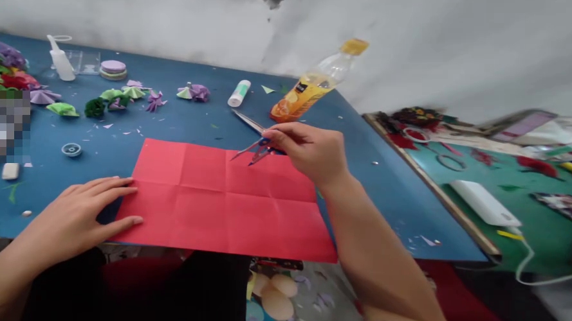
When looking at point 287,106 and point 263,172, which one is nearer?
point 263,172

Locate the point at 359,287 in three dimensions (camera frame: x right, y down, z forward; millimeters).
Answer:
(75, 200, 328)

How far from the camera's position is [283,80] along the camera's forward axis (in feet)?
2.100

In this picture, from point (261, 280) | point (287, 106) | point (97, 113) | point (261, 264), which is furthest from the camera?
point (261, 264)

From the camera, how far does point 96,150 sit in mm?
231

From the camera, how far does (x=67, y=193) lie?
6.27 inches

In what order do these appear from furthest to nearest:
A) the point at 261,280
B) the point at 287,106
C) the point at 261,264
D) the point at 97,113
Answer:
the point at 261,264 → the point at 261,280 → the point at 287,106 → the point at 97,113

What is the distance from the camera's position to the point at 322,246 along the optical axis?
33.0 cm

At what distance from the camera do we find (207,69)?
52.2cm

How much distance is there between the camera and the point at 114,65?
1.033ft

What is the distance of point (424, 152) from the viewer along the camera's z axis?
39.68 inches

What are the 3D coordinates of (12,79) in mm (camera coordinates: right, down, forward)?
(-439, -187, 177)

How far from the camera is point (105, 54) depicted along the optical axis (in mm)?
360

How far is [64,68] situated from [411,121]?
48.84 inches

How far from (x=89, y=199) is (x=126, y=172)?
0.296 ft

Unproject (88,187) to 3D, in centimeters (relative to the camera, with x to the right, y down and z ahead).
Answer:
(-21.8, 4.8, 17.4)

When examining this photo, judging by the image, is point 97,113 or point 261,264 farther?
point 261,264

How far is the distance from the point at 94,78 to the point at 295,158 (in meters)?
0.460

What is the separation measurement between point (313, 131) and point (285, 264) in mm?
1106

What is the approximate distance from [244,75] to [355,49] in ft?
0.944

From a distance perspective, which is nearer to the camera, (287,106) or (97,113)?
(97,113)

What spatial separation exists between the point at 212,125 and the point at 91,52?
0.415 metres

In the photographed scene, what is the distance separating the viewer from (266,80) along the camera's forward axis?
60.2 centimetres
